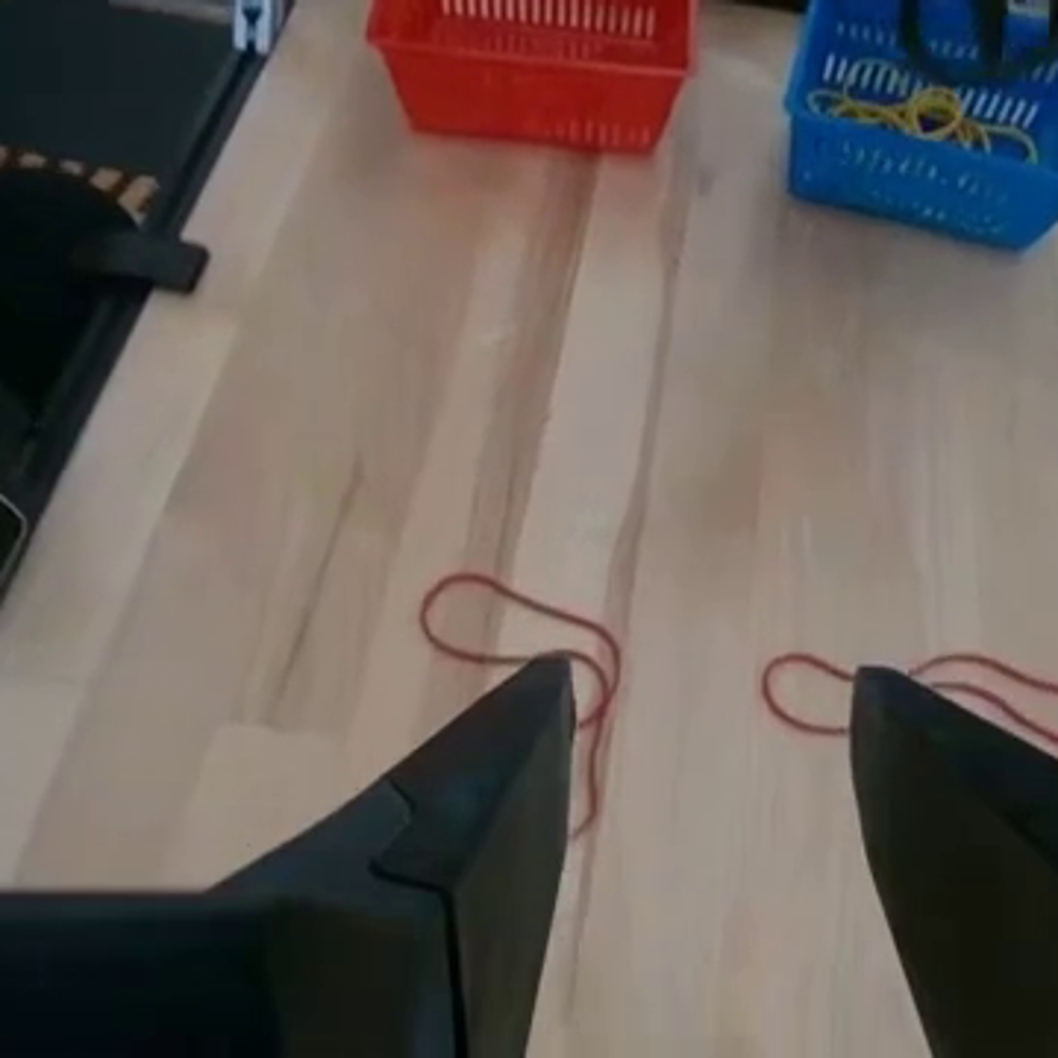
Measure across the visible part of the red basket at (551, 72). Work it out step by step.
Actual span: about 13.7 cm
Opposite edges: (392, 76), (683, 76)
Span in pixels = 683 - 392 = 291 px
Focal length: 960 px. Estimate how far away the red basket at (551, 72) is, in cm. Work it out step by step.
Depth = focal length * actual span / span in pixels = 960 * 13.7 / 291 = 45.2 cm
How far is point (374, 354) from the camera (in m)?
0.418
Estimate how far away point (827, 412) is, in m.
0.426
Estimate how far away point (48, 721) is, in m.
0.333
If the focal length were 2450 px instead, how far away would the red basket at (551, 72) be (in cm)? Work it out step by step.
Depth = focal length * actual span / span in pixels = 2450 * 13.7 / 291 = 115.3 cm
